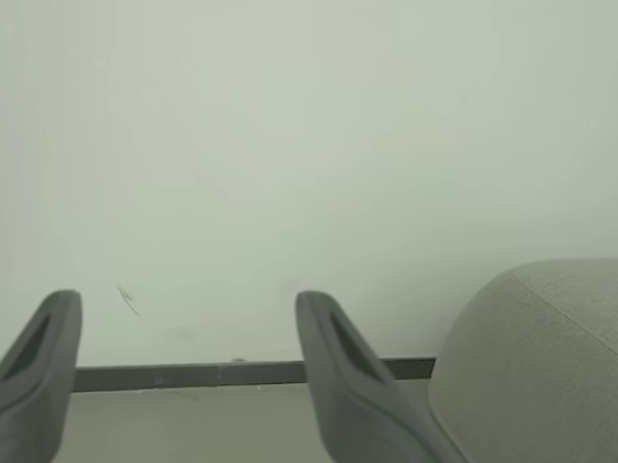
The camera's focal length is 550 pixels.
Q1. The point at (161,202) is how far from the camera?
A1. 76.8 cm

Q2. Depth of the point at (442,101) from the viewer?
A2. 84.8 cm

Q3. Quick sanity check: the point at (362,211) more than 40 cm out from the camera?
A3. Yep

